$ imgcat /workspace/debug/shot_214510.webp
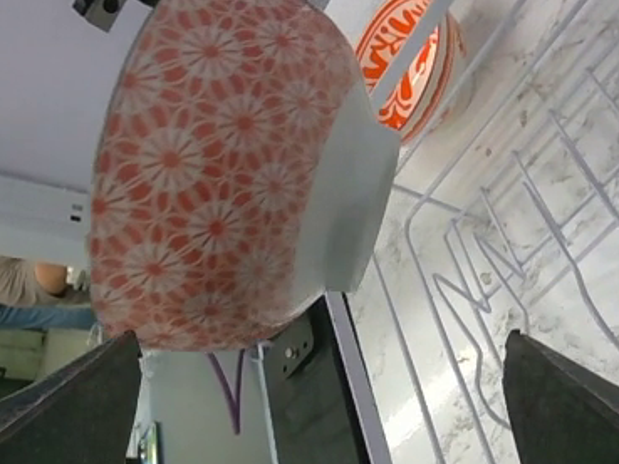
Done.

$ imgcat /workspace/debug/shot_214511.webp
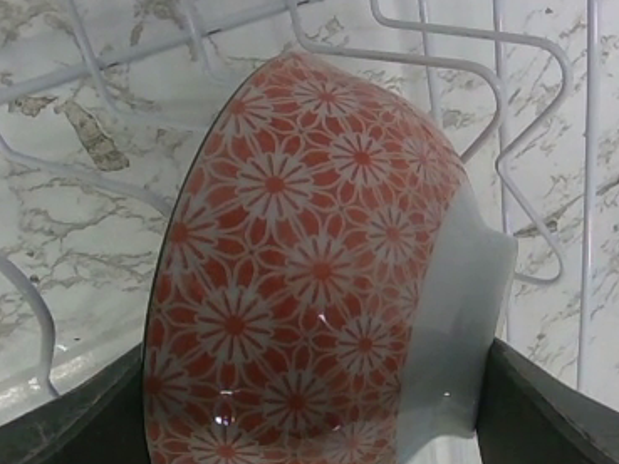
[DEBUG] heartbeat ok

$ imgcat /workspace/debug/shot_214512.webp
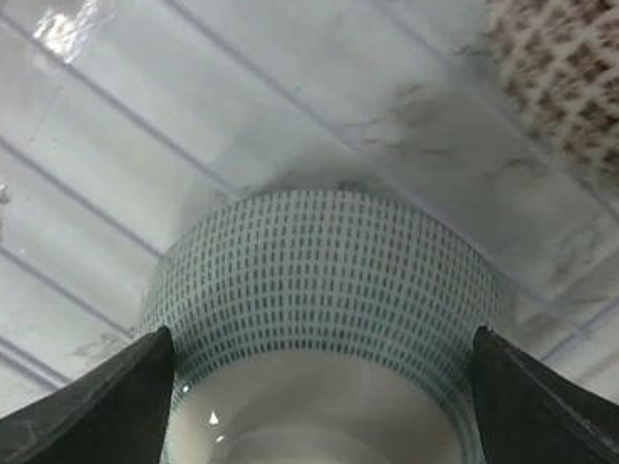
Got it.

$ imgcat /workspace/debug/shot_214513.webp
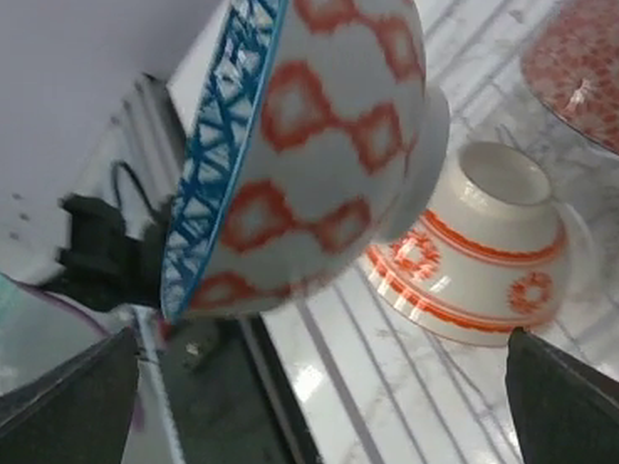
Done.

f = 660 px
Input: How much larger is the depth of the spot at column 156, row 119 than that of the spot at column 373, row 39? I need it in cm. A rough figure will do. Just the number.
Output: 65
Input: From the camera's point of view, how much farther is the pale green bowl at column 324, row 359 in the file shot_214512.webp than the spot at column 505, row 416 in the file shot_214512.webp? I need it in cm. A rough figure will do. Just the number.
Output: 2
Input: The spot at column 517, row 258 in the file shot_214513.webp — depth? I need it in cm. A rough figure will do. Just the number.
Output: 29
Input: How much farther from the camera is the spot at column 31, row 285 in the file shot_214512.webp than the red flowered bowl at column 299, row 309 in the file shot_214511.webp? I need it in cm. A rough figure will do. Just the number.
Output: 12
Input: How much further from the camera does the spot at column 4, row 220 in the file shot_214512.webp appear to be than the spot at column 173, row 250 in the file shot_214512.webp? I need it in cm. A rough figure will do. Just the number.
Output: 4
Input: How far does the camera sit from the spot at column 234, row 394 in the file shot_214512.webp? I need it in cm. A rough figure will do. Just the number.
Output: 14
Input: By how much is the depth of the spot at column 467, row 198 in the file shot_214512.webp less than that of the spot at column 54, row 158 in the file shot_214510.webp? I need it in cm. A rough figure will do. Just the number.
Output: 68
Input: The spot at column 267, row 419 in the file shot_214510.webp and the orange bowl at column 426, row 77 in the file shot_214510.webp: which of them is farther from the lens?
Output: spot at column 267, row 419 in the file shot_214510.webp
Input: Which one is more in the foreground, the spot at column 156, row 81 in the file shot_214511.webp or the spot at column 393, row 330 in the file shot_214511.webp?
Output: spot at column 393, row 330 in the file shot_214511.webp
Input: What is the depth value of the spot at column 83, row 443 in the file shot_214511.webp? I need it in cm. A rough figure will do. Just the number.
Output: 9
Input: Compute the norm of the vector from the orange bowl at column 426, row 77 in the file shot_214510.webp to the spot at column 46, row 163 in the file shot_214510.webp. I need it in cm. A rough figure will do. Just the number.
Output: 63
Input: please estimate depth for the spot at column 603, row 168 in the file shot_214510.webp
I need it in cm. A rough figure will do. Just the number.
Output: 35
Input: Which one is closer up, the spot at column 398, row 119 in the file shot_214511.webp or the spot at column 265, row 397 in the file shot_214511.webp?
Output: spot at column 265, row 397 in the file shot_214511.webp
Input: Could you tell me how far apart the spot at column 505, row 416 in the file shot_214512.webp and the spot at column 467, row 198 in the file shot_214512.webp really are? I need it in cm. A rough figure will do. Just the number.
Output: 8
